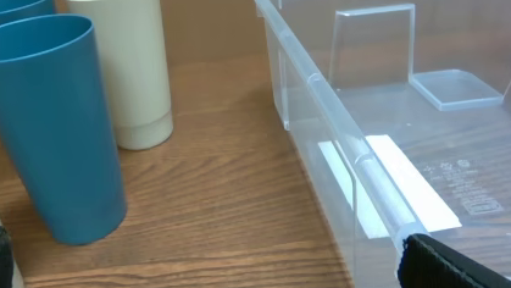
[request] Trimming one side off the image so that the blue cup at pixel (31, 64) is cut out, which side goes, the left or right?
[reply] left
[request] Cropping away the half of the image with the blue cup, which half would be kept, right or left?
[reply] right
